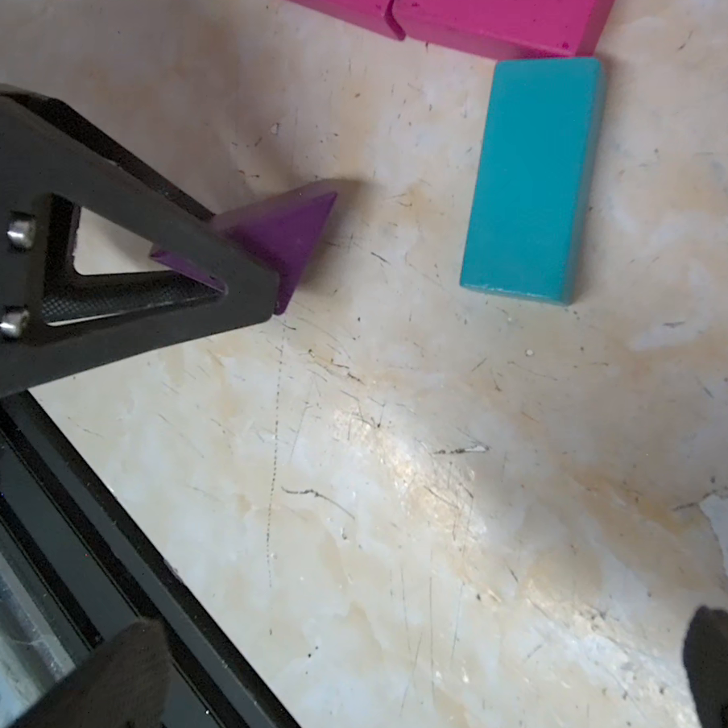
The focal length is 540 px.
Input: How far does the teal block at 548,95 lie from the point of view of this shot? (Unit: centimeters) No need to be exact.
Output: Estimated at 15 cm.
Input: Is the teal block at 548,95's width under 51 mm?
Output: yes
